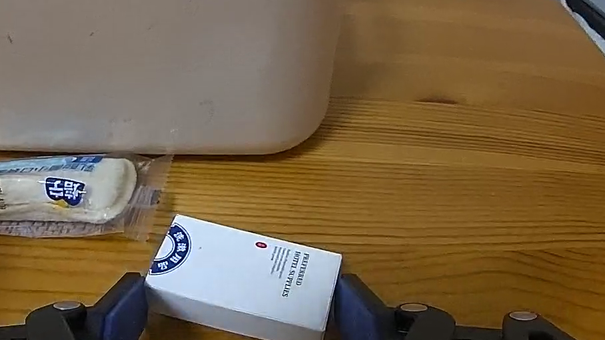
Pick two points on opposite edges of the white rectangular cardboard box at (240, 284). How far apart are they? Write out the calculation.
Real size ≈ 3.1 cm
Endpoints: (229, 332), (253, 233)
Size in the image = √((253 − 229)² + (332 − 233)²) = 102 px
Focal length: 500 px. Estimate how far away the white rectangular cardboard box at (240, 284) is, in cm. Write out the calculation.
Depth = focal length × real size / size in the image = 500 × 3.1 / 102 = 15.2 cm
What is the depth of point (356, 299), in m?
0.116
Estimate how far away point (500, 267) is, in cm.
17.8
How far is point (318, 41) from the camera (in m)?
0.181
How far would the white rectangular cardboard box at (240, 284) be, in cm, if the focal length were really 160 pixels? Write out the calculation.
Depth = focal length × real size / size in the image = 160 × 3.1 / 102 = 4.9 cm
